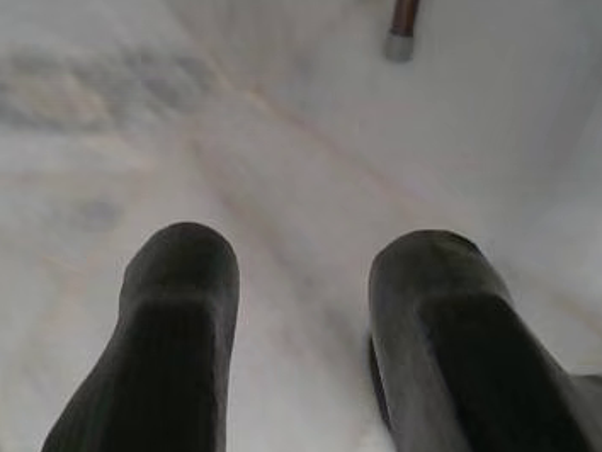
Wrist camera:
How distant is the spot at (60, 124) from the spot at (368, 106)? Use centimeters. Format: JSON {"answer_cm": 28.8}
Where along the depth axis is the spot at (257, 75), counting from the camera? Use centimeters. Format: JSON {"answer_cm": 62.8}
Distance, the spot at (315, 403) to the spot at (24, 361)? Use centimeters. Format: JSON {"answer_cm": 27.5}
